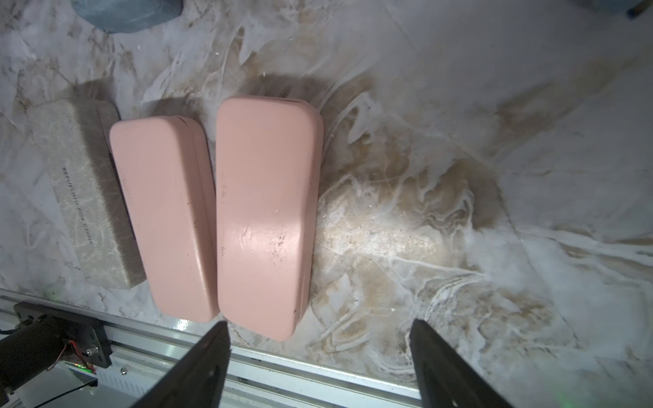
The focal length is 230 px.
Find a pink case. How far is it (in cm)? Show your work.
Position in the image: (160, 149)
Endpoints: (152, 117), (196, 320)
Apparent size = √((196 − 152)² + (320 − 117)²) = 208 px
True size ≈ 15.7 cm
Distance from the camera = focal length × true size / apparent size = 230 × 15.7 / 208 = 17.4 cm
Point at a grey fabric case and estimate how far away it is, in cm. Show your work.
Position in the image: (71, 123)
Endpoints: (69, 99), (107, 287)
Apparent size = √((107 − 69)² + (287 − 99)²) = 192 px
True size ≈ 15.7 cm
Distance from the camera = focal length × true size / apparent size = 230 × 15.7 / 192 = 18.8 cm
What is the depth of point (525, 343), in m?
0.152
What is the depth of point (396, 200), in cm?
15.4
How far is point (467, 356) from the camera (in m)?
0.166
